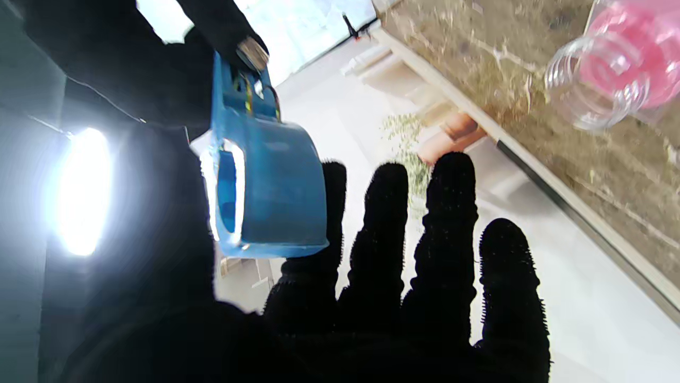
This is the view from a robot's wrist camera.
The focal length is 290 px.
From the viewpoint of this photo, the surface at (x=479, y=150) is twenty-six inches away.
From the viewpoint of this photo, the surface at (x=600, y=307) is eighteen inches away.
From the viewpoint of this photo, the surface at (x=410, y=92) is thirty-two inches away.
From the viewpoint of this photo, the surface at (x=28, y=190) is sixty-eight inches away.
